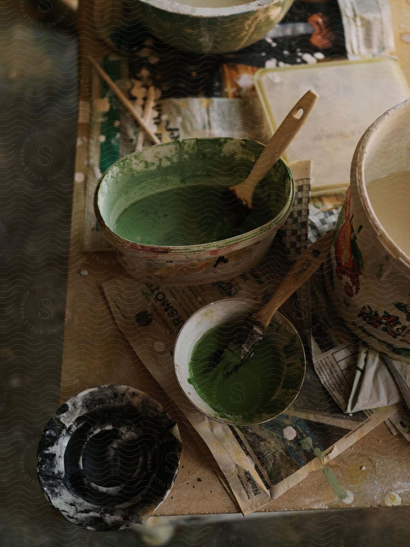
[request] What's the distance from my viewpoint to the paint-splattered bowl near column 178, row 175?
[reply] Approx. 61.2 cm
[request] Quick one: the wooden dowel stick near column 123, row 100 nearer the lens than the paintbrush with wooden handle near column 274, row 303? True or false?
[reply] False
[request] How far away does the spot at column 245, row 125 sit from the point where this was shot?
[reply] Approx. 69.4 cm
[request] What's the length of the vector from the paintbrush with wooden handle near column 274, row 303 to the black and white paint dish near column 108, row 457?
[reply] Approx. 21.5 cm
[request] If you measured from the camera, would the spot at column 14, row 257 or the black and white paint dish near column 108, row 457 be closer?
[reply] The black and white paint dish near column 108, row 457
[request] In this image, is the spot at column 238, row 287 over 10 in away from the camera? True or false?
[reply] True
